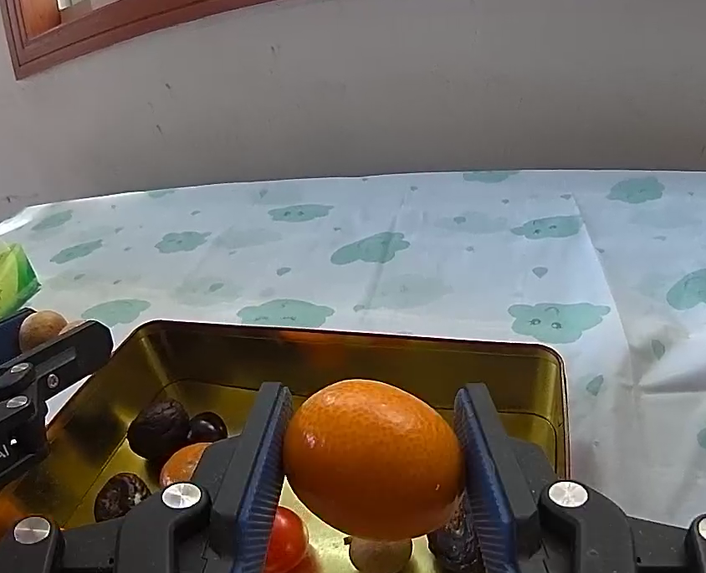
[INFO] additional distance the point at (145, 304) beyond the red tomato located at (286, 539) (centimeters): 22.2
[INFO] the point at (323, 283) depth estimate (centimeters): 39.9
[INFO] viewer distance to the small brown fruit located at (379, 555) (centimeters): 18.1
